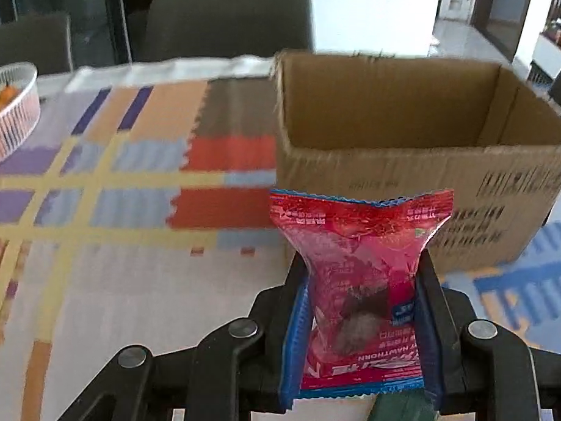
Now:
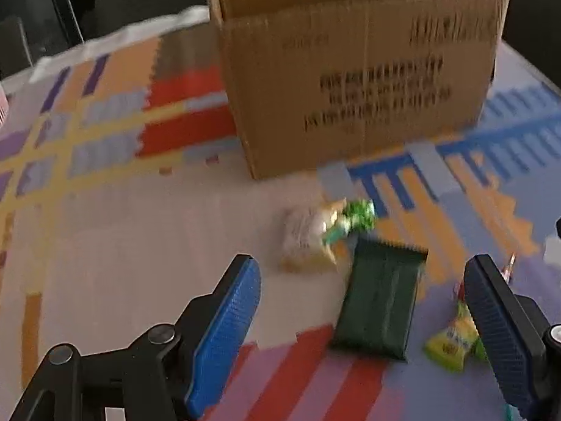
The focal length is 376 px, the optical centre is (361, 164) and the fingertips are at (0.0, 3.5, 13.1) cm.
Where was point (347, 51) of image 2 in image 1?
[414, 194]
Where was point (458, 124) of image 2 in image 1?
[500, 261]
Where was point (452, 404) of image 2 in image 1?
out of view
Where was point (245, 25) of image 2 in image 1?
[315, 158]
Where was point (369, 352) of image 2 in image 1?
out of view
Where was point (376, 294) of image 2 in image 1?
out of view
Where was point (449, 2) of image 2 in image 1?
[526, 158]
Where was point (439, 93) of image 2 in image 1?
[490, 236]
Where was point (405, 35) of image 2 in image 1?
[474, 186]
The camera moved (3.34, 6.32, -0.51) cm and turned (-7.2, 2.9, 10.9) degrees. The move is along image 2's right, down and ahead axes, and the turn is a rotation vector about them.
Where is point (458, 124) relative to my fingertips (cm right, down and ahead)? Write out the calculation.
Match in image 1: (500, 261)
Lens distortion: too large to triangulate
Depth ≈ 35.8 cm
Right of the camera ≈ 9.5 cm
Down from the camera ≈ -3.9 cm
Offset = (right, down, depth) - fingertips = (9.5, -3.9, 35.8) - (0.0, 3.5, 13.1) = (9.5, -7.4, 22.7) cm
Between the fingers? no
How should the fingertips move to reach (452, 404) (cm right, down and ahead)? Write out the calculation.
Match in image 1: out of view, so can't triangulate
Depth ≈ 19.4 cm
Right of the camera ≈ 5.7 cm
Down from the camera ≈ 14.9 cm
Offset = (right, down, depth) - fingertips = (5.7, 14.9, 19.4) - (0.0, 3.5, 13.1) = (5.7, 11.4, 6.3) cm
Between the fingers? no
